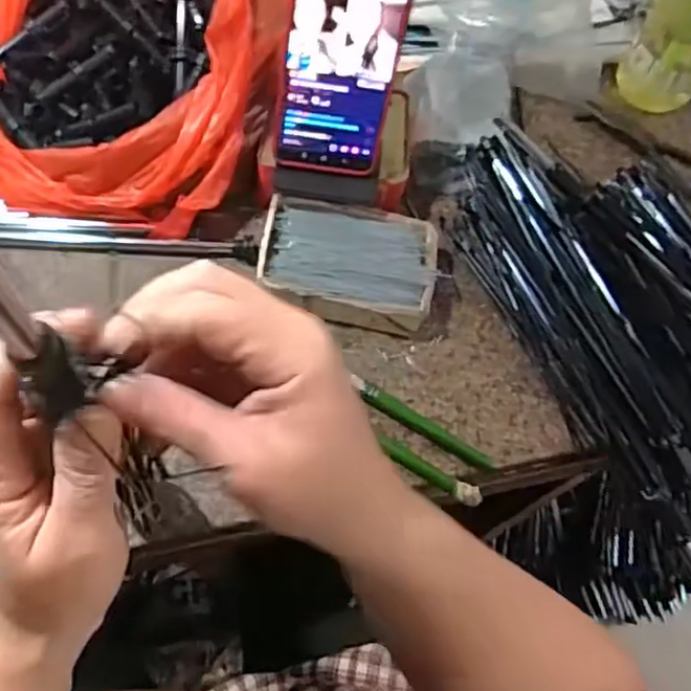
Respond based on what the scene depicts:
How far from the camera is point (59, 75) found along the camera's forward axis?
20.82 inches

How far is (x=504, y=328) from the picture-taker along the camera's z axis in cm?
56.4

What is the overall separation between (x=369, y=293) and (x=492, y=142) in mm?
165

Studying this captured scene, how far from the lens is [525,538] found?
42.74 inches

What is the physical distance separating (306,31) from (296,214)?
127mm

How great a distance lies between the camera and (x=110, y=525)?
0.731 feet

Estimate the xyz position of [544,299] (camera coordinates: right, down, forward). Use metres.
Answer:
(0.148, -0.034, 0.560)

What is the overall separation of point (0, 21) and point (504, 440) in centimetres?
49.6

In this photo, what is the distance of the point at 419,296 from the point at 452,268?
0.220 feet

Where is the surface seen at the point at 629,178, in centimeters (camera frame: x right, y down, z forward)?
(23.1, -13.9, 61.9)

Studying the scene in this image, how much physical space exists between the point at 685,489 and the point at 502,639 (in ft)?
0.889

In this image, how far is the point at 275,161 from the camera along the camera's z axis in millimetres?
524

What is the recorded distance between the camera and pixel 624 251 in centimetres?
56.8

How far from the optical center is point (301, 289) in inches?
19.81

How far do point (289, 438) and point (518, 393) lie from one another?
0.355 m

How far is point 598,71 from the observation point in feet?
2.251

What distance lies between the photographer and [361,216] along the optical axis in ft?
1.780

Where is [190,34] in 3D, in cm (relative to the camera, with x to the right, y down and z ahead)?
(-12.3, -23.8, 52.8)
